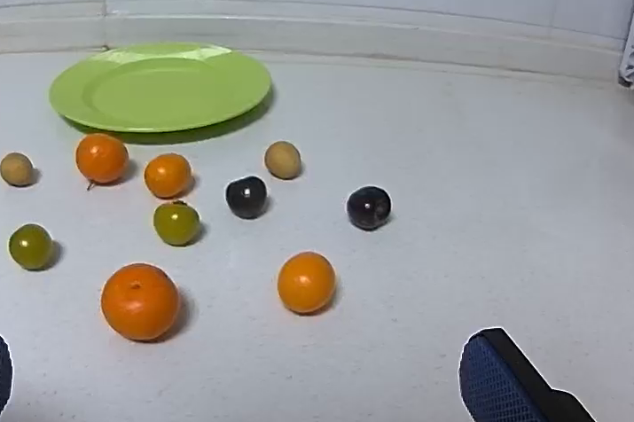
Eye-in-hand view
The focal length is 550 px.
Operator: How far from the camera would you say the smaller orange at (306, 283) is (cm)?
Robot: The smaller orange at (306, 283) sits about 28.4 cm away.
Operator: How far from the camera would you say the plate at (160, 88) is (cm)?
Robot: The plate at (160, 88) sits about 54.9 cm away.
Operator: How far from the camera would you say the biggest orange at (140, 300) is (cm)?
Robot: The biggest orange at (140, 300) sits about 26.2 cm away.
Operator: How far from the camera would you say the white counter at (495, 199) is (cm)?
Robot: The white counter at (495, 199) sits about 39.0 cm away.
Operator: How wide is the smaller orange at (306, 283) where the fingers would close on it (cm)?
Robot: Something like 3.3 cm.
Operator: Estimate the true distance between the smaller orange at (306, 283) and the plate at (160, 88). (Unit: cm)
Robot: 32.3 cm
